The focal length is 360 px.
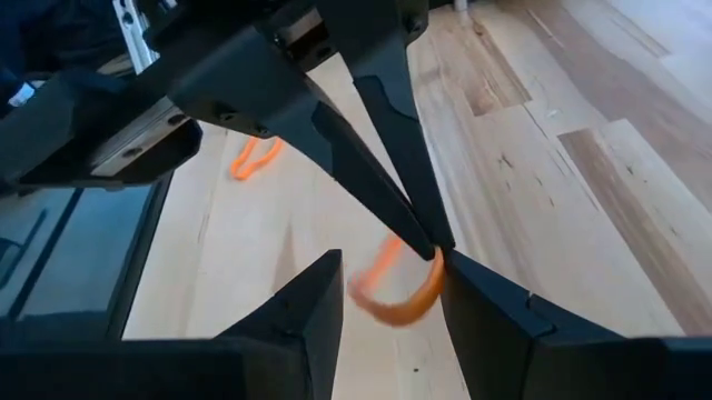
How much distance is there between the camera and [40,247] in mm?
1666

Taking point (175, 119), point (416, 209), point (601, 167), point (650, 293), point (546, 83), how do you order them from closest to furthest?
point (416, 209)
point (175, 119)
point (650, 293)
point (601, 167)
point (546, 83)

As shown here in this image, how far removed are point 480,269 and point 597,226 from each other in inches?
5.87

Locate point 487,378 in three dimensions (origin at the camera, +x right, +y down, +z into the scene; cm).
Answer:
(2.6, 3.7, 7.4)

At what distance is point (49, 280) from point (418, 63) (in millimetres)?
1841

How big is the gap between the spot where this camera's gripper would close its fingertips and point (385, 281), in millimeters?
109

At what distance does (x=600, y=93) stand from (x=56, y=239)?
2142 mm

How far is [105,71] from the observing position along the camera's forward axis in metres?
0.949

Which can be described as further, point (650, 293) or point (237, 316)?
point (237, 316)

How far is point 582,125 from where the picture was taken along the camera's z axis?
24.1 centimetres

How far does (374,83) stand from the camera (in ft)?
0.307

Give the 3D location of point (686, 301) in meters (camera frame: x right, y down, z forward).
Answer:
(0.150, 0.048, 0.165)

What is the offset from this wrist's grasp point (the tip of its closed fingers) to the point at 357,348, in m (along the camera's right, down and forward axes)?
(-0.014, 0.063, 0.085)

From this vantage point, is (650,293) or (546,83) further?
(546,83)

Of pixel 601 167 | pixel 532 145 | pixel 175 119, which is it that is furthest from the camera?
pixel 532 145

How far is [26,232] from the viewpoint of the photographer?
5.813 ft

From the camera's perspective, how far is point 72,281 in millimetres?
1423

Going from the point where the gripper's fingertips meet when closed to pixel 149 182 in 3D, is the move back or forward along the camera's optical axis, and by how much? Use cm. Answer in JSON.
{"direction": "forward", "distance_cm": 4.0}

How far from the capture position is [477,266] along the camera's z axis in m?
0.091

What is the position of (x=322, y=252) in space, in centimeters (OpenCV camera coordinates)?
(-2.8, 3.6, 23.9)

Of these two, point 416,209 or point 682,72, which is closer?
point 416,209

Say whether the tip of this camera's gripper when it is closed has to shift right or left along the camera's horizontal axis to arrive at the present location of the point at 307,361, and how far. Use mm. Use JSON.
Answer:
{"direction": "left", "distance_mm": 20}

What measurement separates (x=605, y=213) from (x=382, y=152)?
0.152 m

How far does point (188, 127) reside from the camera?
0.144 meters

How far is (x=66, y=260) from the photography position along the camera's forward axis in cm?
152.2

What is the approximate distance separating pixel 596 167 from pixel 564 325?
19.7 centimetres

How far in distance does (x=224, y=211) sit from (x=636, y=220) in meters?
0.277
